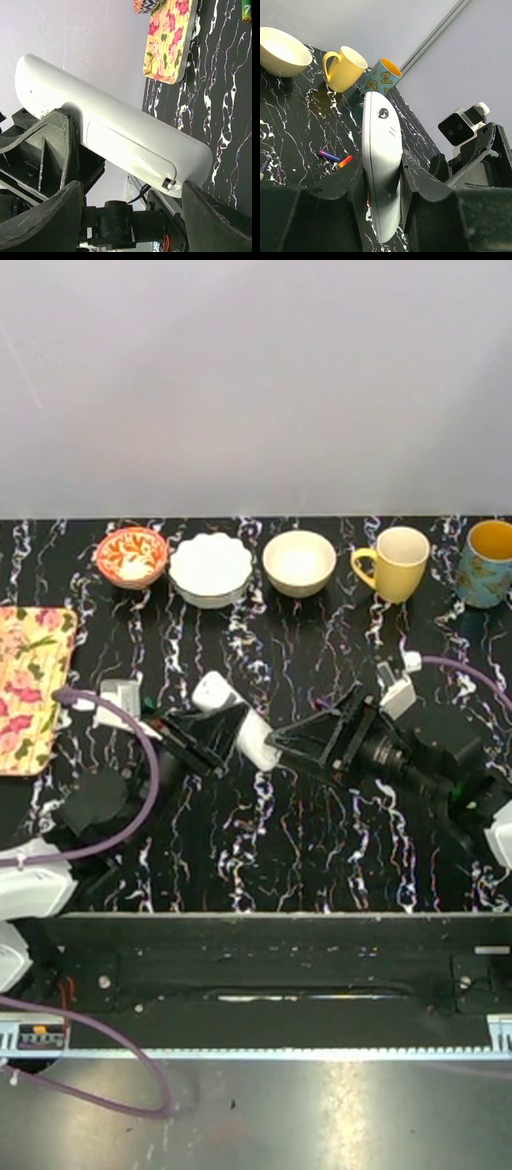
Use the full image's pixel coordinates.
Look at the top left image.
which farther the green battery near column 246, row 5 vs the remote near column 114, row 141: green battery
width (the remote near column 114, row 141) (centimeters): 3.7
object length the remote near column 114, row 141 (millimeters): 139
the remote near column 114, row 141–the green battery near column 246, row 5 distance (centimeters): 27.6
